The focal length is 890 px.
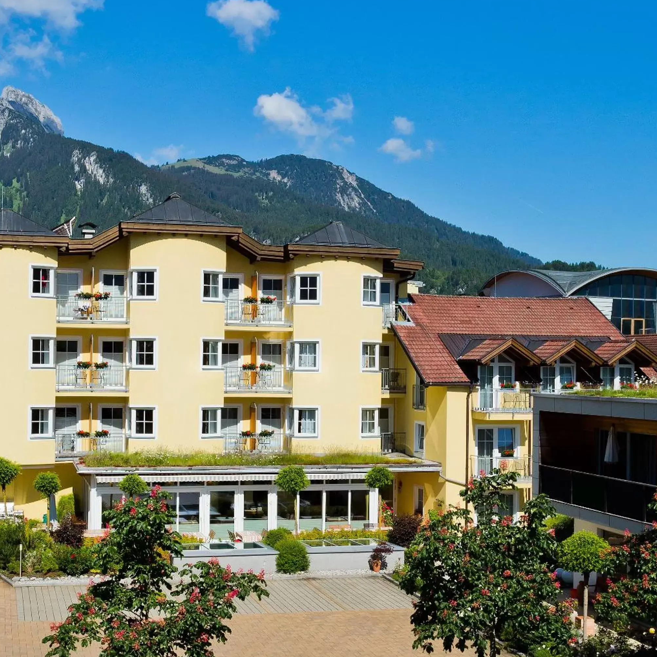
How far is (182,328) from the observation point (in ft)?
105

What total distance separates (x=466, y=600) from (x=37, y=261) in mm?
22577

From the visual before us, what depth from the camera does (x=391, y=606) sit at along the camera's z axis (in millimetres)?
24192

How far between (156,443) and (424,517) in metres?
9.85

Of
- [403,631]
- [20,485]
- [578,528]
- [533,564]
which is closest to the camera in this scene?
[533,564]

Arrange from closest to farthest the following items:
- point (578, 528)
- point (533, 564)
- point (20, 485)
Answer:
point (533, 564) → point (578, 528) → point (20, 485)

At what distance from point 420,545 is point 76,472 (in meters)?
20.2

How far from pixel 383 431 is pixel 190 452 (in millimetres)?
8363

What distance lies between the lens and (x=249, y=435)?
109 feet

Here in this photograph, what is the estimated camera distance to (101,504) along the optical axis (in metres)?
29.8

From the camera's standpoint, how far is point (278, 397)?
3365cm

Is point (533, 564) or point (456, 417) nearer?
point (533, 564)

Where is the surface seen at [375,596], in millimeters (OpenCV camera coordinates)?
(1342, 7661, 25219)

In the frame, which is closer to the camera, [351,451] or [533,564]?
[533,564]

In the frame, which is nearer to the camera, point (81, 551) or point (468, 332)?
point (81, 551)

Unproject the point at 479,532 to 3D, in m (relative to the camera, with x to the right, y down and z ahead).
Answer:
(2.34, 3.16, 13.76)

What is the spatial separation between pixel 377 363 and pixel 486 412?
4.92 m

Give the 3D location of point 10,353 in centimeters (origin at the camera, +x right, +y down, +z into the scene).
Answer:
(-1113, 87, 3052)

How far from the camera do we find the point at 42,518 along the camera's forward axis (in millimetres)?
30679

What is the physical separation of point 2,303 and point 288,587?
555 inches

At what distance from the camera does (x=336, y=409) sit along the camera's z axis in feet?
110

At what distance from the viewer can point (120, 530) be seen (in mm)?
11149

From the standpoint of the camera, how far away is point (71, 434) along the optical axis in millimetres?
32145
